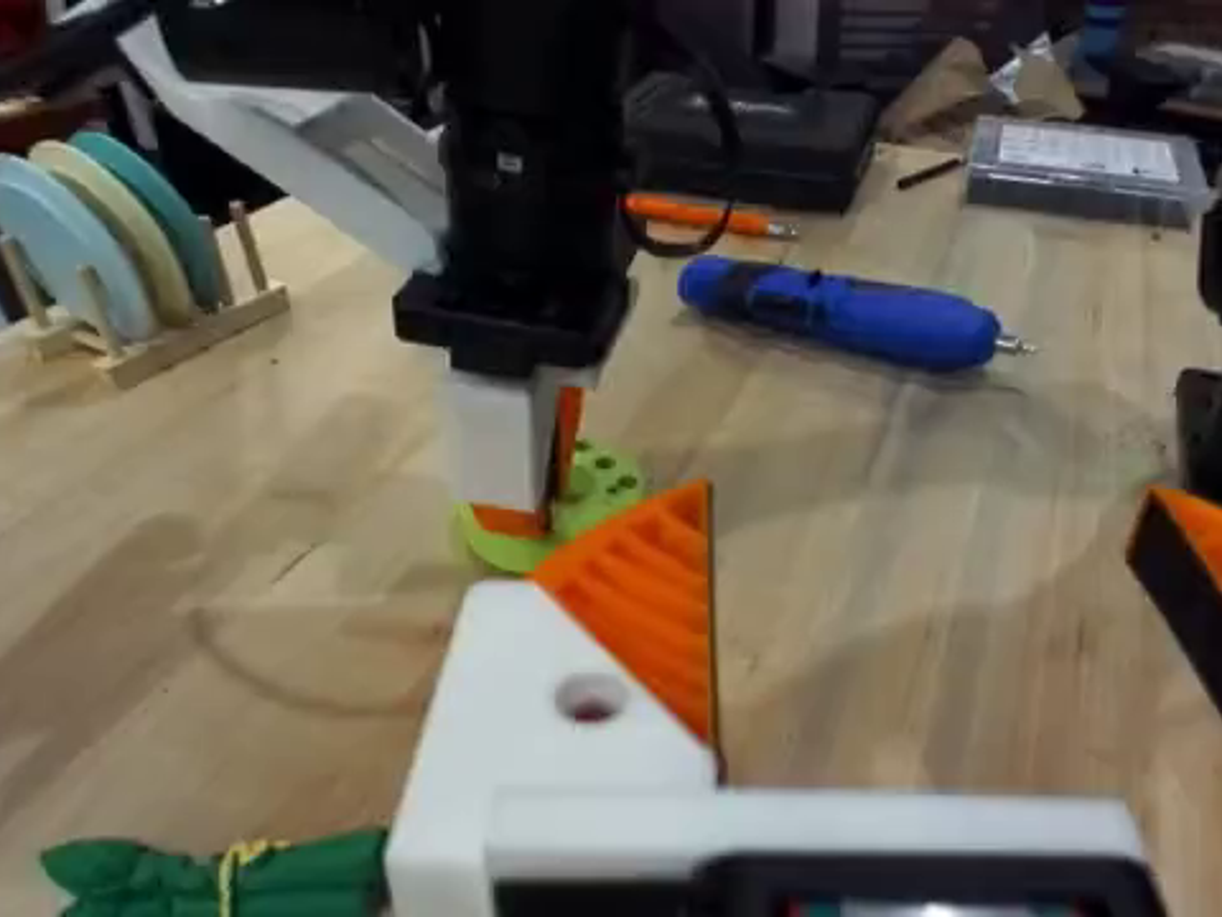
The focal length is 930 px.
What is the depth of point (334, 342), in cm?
58.2
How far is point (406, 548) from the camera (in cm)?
42.8
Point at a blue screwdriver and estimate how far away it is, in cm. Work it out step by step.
Location: (912, 327)
Edge pixels: (680, 288), (1034, 347)
Size in pixels = √((1034 − 680)² + (347 − 288)²) = 359 px
Real size ≈ 23.2 cm
Distance = focal length × real size / size in pixels = 930 × 23.2 / 359 = 60.1 cm
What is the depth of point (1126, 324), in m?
0.634
